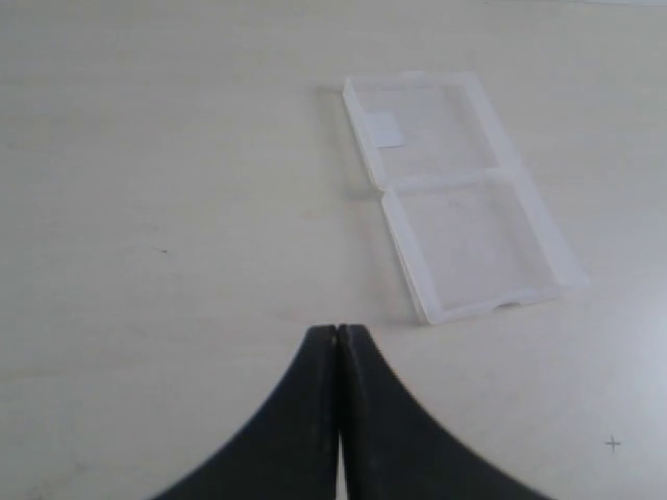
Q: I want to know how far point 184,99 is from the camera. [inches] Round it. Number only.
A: 14
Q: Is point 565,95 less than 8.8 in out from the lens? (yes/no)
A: no
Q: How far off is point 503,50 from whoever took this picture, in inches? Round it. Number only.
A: 18
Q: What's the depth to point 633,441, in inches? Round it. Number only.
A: 12
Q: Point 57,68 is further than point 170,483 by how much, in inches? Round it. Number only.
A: 4
